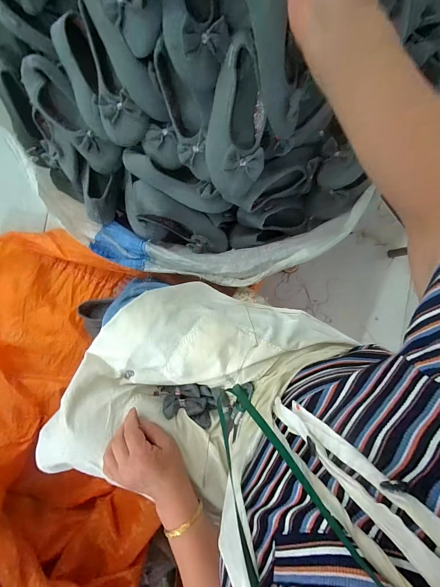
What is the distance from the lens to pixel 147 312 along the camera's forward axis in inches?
16.42

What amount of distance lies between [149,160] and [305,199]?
0.350 m

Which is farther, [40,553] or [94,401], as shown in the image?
[40,553]

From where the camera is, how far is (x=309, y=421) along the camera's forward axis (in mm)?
244

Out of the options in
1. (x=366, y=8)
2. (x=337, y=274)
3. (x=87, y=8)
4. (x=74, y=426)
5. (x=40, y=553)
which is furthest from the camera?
(x=337, y=274)

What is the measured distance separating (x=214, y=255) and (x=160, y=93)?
333 mm

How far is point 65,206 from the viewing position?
685mm

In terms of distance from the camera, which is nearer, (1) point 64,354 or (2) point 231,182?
(2) point 231,182

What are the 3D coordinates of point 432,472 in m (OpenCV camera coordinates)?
(0.119, 0.100, 0.153)

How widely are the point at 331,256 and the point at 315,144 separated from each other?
0.445 metres

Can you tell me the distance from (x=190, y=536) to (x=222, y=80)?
0.685m

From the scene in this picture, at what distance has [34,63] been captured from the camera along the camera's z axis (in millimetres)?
524

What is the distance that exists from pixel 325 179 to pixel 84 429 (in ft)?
2.122

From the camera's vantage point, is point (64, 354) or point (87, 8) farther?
point (64, 354)

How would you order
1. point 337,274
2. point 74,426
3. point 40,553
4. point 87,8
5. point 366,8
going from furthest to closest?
point 337,274 > point 40,553 > point 87,8 > point 74,426 > point 366,8

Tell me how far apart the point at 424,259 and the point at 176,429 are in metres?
0.411

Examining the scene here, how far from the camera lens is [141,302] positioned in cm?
41.7

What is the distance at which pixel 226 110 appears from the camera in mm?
458

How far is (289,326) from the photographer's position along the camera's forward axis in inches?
17.65

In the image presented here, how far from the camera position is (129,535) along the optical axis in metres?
0.618

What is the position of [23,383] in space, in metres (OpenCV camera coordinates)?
(-0.567, 0.259, 0.790)

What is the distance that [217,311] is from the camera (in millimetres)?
448

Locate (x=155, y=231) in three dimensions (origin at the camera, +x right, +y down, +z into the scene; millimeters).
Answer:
(-153, -148, 653)
